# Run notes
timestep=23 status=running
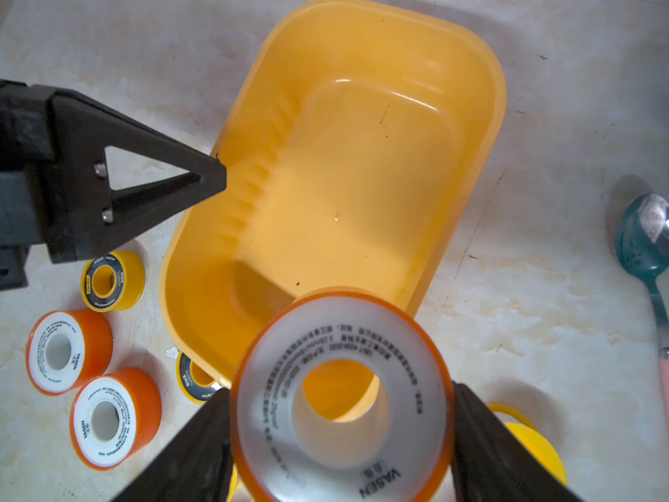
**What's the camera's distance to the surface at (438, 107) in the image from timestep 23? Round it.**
23 centimeters

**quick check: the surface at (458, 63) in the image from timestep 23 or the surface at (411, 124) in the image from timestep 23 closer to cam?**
the surface at (458, 63) in the image from timestep 23

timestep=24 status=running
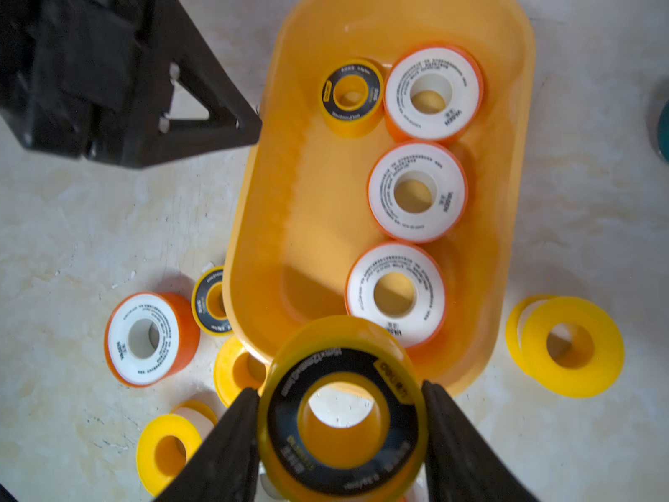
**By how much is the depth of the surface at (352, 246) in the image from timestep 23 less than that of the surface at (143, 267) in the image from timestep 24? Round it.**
4 centimeters

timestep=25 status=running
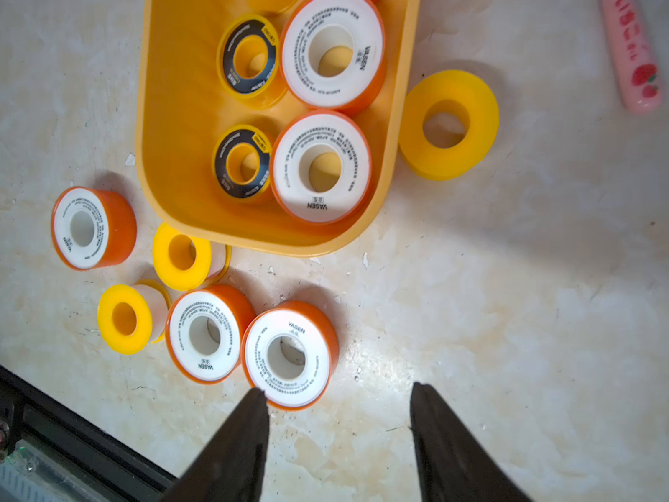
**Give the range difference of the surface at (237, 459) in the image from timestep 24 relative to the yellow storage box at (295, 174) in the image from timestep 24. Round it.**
-18 centimeters

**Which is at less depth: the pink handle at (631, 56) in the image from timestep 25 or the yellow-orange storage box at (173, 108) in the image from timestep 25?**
the pink handle

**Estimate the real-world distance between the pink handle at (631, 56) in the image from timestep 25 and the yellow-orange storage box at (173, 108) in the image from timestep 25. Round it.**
29 centimeters

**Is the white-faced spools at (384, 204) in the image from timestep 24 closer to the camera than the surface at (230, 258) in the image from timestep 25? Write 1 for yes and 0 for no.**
1

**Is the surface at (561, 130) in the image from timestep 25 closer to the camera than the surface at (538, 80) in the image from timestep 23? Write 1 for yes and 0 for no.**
1

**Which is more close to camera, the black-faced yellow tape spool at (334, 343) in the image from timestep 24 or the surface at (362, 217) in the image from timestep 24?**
the black-faced yellow tape spool at (334, 343) in the image from timestep 24

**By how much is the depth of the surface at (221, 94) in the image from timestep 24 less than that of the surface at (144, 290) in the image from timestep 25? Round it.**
10 centimeters

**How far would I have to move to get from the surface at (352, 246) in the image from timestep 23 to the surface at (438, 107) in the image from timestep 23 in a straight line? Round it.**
13 centimeters

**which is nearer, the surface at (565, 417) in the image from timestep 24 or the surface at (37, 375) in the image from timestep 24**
the surface at (565, 417) in the image from timestep 24

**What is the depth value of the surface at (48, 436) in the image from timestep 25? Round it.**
33 centimeters

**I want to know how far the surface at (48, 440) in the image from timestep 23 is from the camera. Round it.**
29 centimeters

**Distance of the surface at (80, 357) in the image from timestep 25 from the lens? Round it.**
31 centimeters

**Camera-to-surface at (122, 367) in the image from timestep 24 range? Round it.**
24 centimeters

